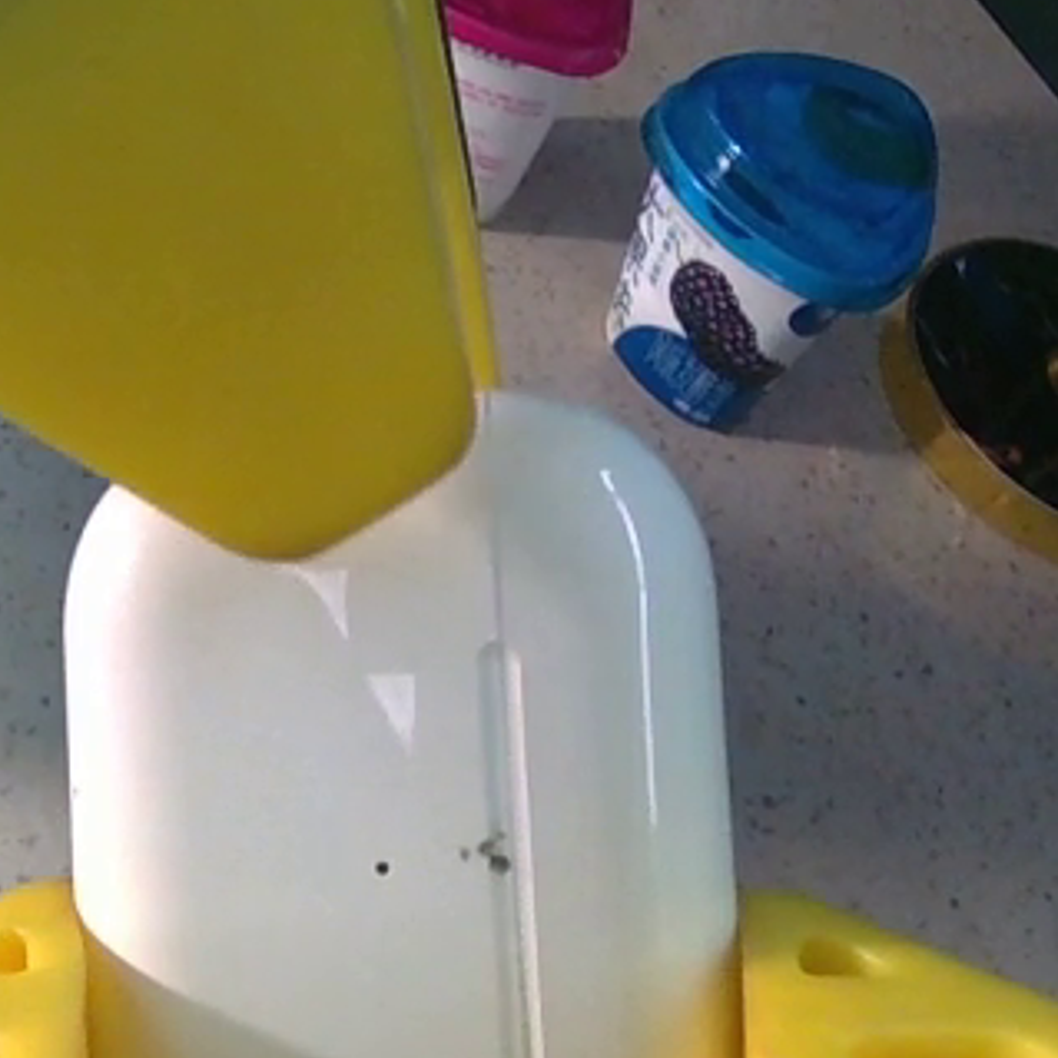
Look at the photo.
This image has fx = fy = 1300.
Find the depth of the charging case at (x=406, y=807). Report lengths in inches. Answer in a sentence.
Along the camera's viewing axis, the charging case at (x=406, y=807) is 3.1 inches out.
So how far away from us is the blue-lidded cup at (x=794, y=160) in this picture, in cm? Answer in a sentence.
The blue-lidded cup at (x=794, y=160) is at a depth of 39.8 centimeters.
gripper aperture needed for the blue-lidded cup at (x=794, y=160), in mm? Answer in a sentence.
The blue-lidded cup at (x=794, y=160) is approximately 88 millimeters in width.
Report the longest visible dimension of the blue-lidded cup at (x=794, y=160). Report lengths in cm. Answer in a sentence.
Measured end to end, the blue-lidded cup at (x=794, y=160) is approximately 12.7 centimeters.
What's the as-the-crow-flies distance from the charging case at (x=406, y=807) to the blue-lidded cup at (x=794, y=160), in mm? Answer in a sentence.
The 3D distance between the charging case at (x=406, y=807) and the blue-lidded cup at (x=794, y=160) comes to 362 millimeters.
